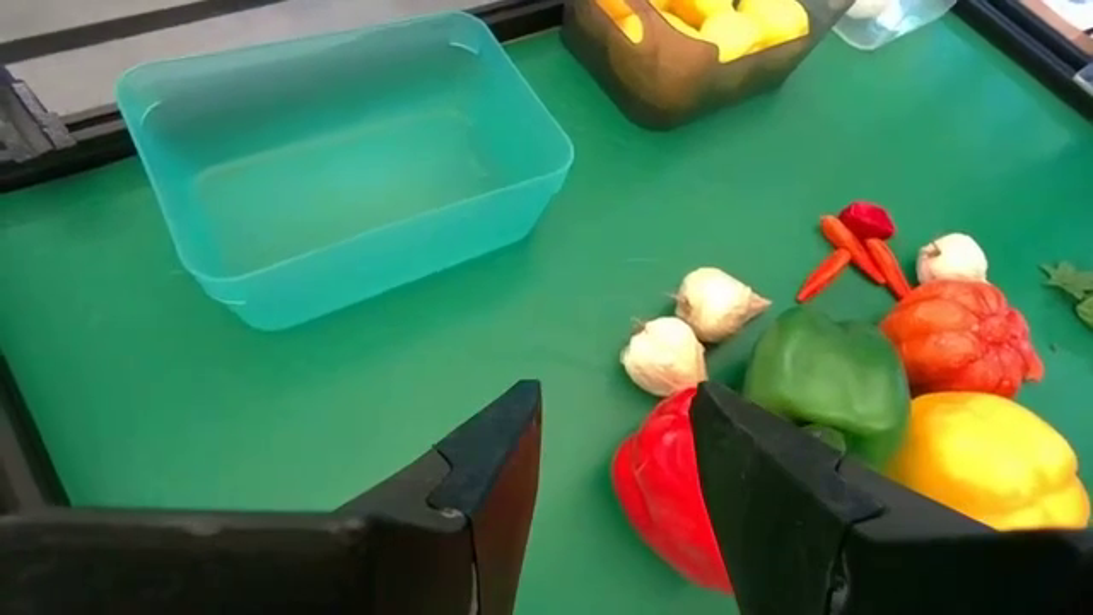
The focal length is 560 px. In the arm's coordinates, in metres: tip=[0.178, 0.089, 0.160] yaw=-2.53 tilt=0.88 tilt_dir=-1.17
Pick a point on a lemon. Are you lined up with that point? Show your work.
Lemon: at (730, 28)
Spot straight below the gripper: (486, 529)
Gap right in the picture ≈ 0.148 m
Gap up in the picture ≈ 0.332 m
Picture right, in the arm's axes = (cos(yaw), sin(yaw)) = (cos(-2.53), sin(-2.53)) = (-0.819, -0.574)
Picture up, in the arm's axes = (-sin(yaw), cos(yaw)) = (0.574, -0.819)
Move = gap right × picture right + gap up × picture up = 0.148 × (-0.819, -0.574) + 0.332 × (0.574, -0.819) = (0.069, -0.357) m
New position = tip + move = (0.178, 0.089) + (0.069, -0.357) = (0.247, -0.268) m
Distance to move = √(0.069² + (-0.357)²) = 0.364 m
Lined up (within 0.02 m)? 0.364 ≥ 0.02, so no
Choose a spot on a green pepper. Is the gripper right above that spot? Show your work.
Green pepper: at (825, 378)
Spot straight below the gripper: (486, 529)
Gap right in the picture ≈ 0.145 m
Gap up in the picture ≈ 0.061 m
Picture right, in the arm's axes = (cos(yaw), sin(yaw)) = (cos(-2.53), sin(-2.53)) = (-0.819, -0.574)
Picture up, in the arm's axes = (-sin(yaw), cos(yaw)) = (0.574, -0.819)
Move = gap right × picture right + gap up × picture up = 0.145 × (-0.819, -0.574) + 0.061 × (0.574, -0.819) = (-0.084, -0.133) m
New position = tip + move = (0.178, 0.089) + (-0.084, -0.133) = (0.094, -0.044) m
Distance to move = √((-0.084)² + (-0.133)²) = 0.157 m
Lined up (within 0.02 m)? 0.157 ≥ 0.02, so no
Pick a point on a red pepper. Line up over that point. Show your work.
Red pepper: at (863, 214)
Spot straight below the gripper: (486, 529)
Gap right in the picture ≈ 0.247 m
Gap up in the picture ≈ 0.210 m
Picture right, in the arm's axes = (cos(yaw), sin(yaw)) = (cos(-2.53), sin(-2.53)) = (-0.819, -0.574)
Picture up, in the arm's axes = (-sin(yaw), cos(yaw)) = (0.574, -0.819)
Move = gap right × picture right + gap up × picture up = 0.247 × (-0.819, -0.574) + 0.210 × (0.574, -0.819) = (-0.082, -0.314) m
New position = tip + move = (0.178, 0.089) + (-0.082, -0.314) = (0.096, -0.225) m
Distance to move = √((-0.082)² + (-0.314)²) = 0.325 m
Lined up to begin with (within 0.02 m)? 0.325 ≥ 0.02, so no
